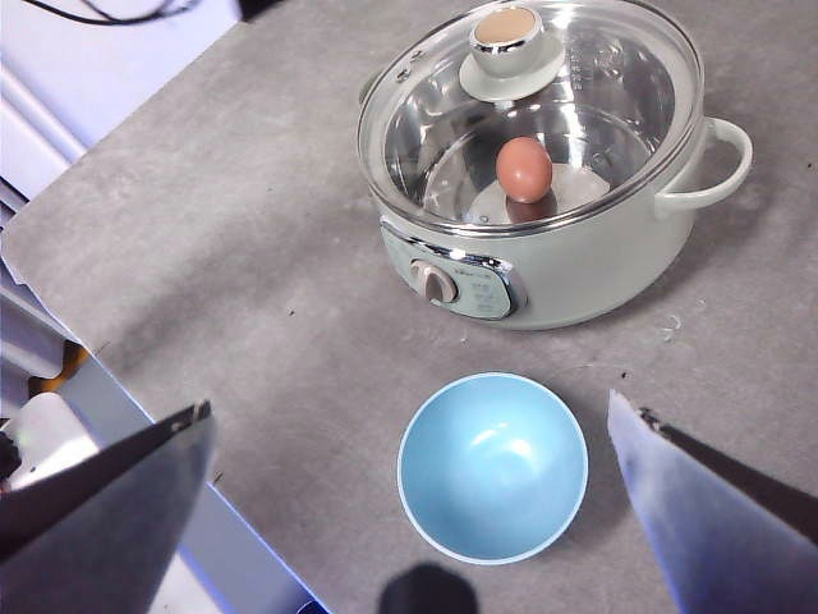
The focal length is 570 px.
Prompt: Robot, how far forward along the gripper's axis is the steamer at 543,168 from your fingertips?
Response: roughly 33.3 centimetres

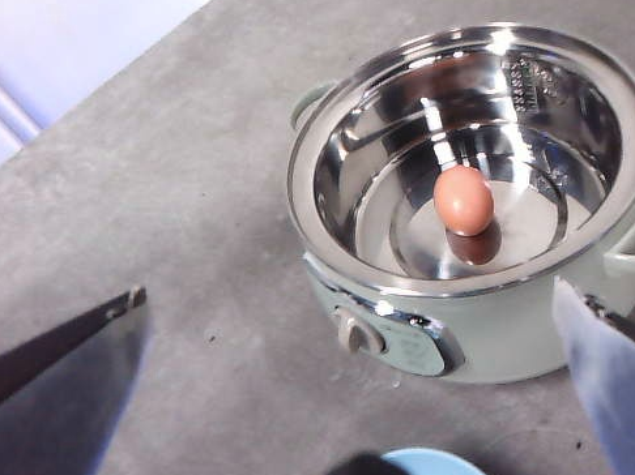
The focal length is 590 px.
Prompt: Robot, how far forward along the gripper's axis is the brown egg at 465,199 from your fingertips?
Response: roughly 26.4 centimetres

